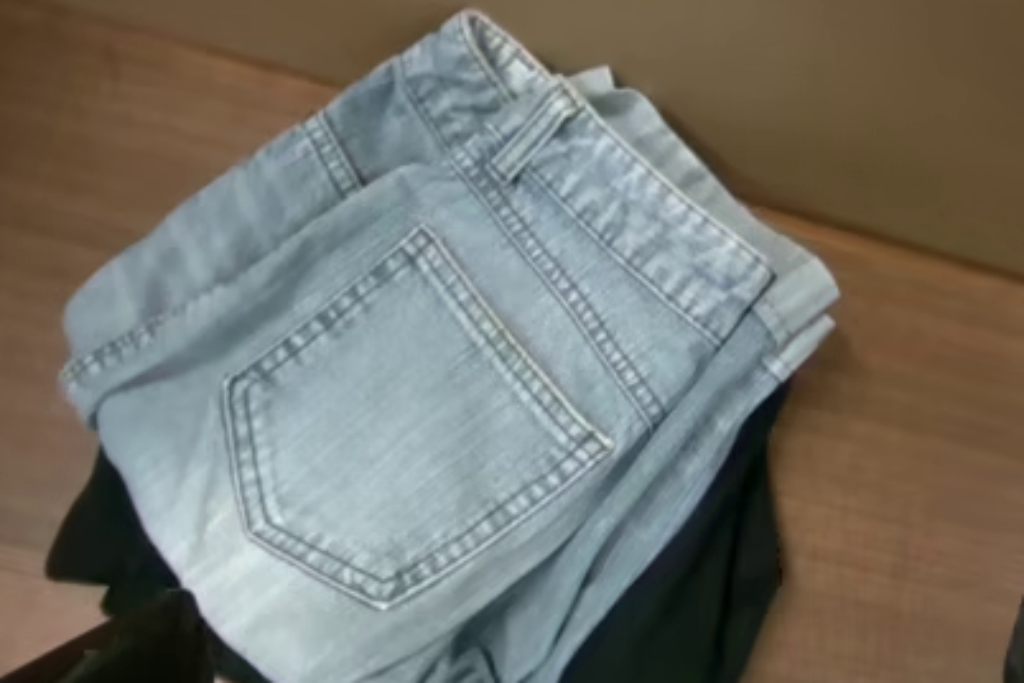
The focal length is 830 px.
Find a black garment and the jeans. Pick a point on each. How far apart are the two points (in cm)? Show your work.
Black garment: at (666, 646), depth ≈ 33.6 cm
Jeans: at (436, 365), depth ≈ 34.7 cm
Offset in the image plane ≈ 14.8 cm
Depth offset = 34.7 - 33.6 = 1.1 cm
Straight-line distance = √(offset in the image plane² + depth offset²) = √(14.8² + 1.1²) = 14.8 cm
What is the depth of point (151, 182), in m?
0.434
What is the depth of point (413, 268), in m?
0.359
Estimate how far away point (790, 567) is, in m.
0.388
